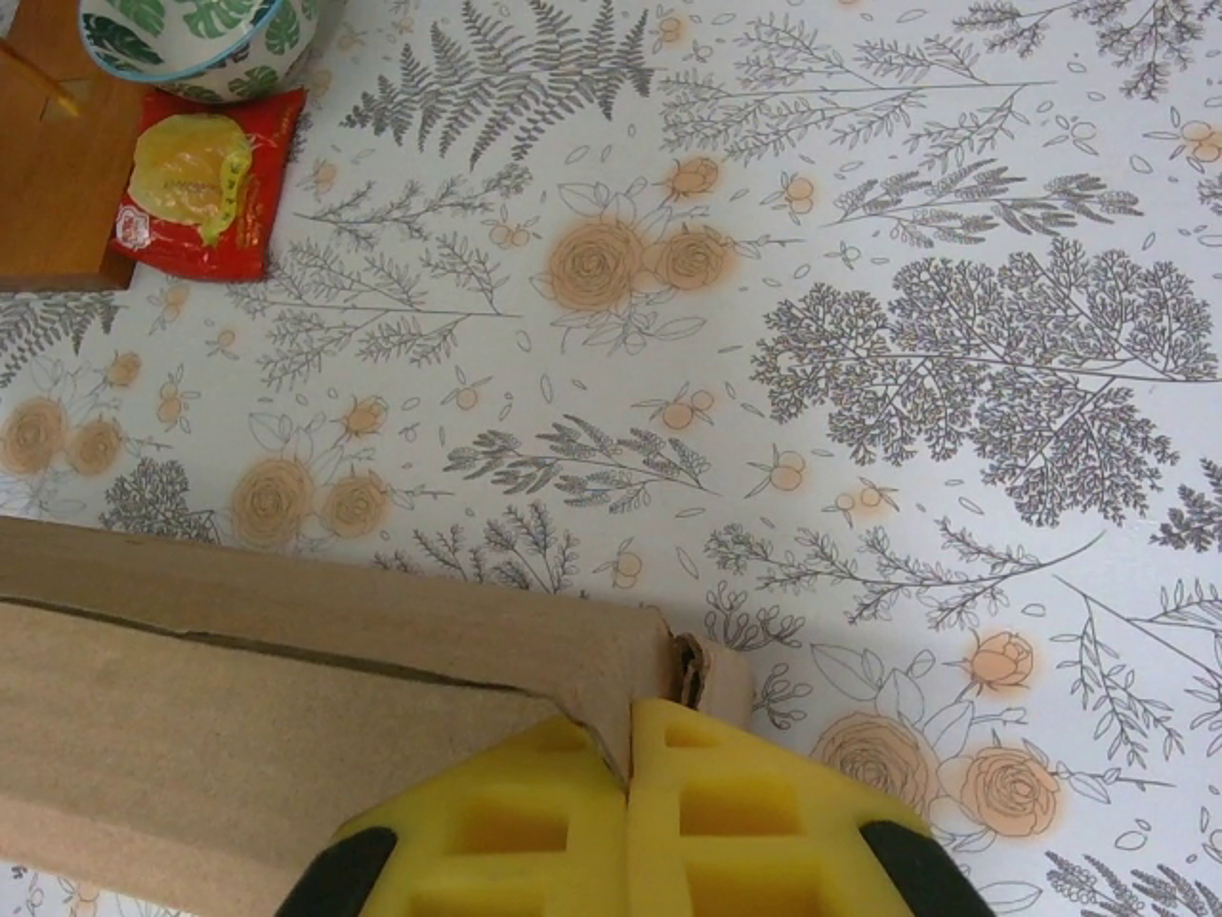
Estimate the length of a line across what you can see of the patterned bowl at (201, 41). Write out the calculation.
Actual span ≈ 9.7 cm
Edges: (86, 51), (304, 51)
Apparent span = 304 - 86 = 218 px
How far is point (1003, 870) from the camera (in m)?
0.226
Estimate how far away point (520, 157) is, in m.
0.340
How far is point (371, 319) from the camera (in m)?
0.335
